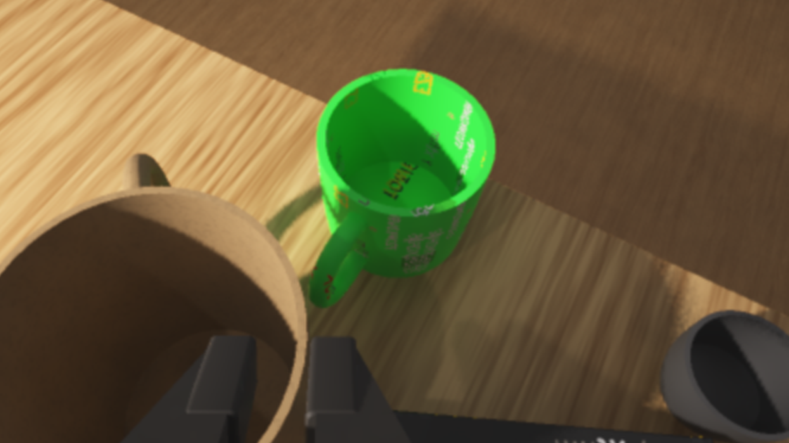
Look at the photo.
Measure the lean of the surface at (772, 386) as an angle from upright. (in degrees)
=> roughly 10 degrees
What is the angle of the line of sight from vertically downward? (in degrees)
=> roughly 27 degrees
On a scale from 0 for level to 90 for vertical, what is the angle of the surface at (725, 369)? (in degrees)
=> roughly 0 degrees
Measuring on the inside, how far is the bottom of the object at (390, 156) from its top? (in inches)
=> roughly 2.8 inches
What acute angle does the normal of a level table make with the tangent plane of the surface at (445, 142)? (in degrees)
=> roughly 2 degrees
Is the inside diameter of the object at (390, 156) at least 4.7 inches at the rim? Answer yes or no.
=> no
